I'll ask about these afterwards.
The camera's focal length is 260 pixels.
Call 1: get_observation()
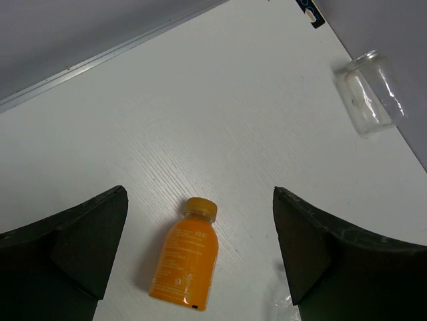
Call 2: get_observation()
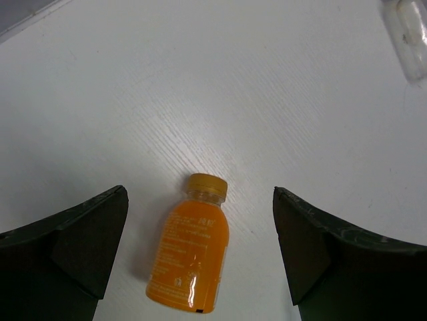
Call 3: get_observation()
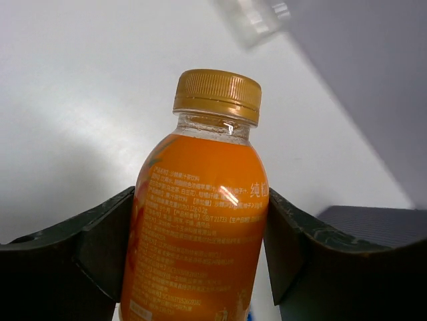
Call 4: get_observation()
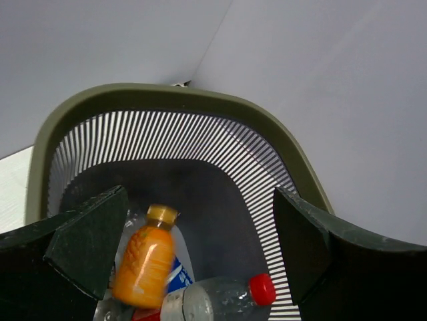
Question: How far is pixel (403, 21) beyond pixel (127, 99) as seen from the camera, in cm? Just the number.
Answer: 21.8

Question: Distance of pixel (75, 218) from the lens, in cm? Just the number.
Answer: 9.4

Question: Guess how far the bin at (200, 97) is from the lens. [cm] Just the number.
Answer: 25.8

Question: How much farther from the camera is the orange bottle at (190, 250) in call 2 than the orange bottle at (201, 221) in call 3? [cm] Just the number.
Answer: 12.1

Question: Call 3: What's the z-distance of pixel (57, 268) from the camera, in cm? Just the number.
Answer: 6.8

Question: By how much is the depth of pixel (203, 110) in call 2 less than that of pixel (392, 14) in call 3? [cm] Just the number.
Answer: 6.9

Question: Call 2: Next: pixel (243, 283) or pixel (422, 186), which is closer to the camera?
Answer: pixel (243, 283)

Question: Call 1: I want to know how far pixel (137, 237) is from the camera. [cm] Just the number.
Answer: 31.4

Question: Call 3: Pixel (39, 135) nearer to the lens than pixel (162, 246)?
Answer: no

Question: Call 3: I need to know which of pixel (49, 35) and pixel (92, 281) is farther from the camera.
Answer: pixel (49, 35)

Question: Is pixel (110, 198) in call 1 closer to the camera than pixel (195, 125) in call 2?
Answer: yes

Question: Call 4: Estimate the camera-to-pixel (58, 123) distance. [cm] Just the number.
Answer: 18.0

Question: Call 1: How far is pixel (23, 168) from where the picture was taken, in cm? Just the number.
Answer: 28.8

